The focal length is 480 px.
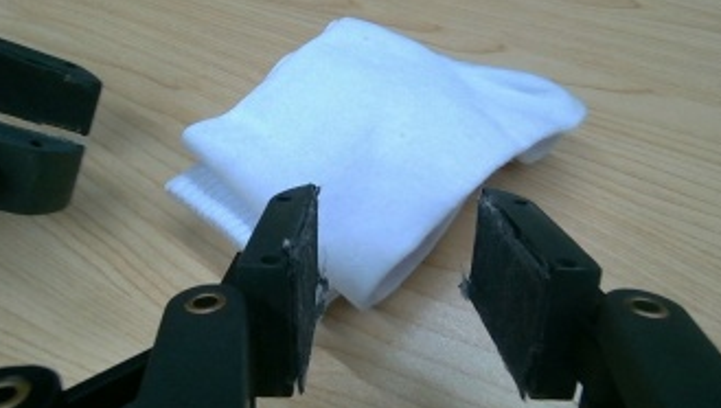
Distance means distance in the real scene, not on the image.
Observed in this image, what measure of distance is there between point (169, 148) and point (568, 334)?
0.175m

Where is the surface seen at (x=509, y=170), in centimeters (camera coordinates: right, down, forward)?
(5.6, -1.3, 18.0)

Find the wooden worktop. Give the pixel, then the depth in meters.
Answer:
(693, 154), 0.178 meters

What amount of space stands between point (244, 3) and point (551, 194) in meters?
0.190

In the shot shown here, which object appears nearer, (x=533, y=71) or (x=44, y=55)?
(x=44, y=55)

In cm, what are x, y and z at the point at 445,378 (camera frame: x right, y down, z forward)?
(2.4, 5.0, 13.5)

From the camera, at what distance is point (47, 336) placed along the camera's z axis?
151mm

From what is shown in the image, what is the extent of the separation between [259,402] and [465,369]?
60 millimetres

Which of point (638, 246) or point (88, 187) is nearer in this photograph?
point (638, 246)

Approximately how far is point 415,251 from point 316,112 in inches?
2.13

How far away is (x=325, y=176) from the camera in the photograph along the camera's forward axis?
139 mm

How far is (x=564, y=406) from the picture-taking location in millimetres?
129

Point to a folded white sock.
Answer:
(388,134)

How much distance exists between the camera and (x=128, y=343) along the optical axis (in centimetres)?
14.7

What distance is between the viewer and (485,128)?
14.1cm

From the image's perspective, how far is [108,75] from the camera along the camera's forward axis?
0.752ft

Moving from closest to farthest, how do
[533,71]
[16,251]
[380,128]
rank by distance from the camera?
[380,128]
[16,251]
[533,71]

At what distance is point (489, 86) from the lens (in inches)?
6.08

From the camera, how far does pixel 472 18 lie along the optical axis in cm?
23.8
